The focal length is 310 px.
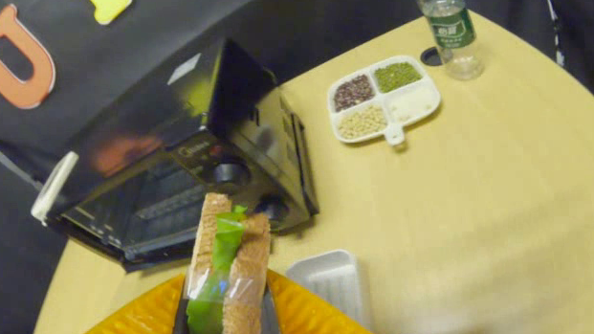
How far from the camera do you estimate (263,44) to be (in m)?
0.572

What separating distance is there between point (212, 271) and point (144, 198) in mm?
429

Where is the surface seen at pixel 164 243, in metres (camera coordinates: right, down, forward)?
(-0.193, 0.134, 0.413)

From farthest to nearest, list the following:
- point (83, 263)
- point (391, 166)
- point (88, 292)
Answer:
point (83, 263)
point (88, 292)
point (391, 166)

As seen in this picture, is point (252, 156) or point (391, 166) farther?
point (391, 166)

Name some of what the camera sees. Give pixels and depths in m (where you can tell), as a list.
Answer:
- sandwich [229,286]: 0.113 m
- small white dish [332,281]

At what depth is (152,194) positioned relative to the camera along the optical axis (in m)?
0.483

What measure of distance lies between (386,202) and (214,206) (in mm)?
251

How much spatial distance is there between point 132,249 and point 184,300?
0.379 m

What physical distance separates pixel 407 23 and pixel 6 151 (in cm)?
130.5

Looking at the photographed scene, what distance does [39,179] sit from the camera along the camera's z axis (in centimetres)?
82.7

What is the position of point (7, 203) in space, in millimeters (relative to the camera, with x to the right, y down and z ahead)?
(-904, 153, 641)

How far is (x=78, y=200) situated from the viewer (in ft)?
0.967

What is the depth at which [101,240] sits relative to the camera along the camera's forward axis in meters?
0.374

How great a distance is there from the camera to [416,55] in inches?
18.78

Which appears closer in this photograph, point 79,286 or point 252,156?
point 252,156

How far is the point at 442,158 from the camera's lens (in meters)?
0.346

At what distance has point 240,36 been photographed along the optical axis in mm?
557
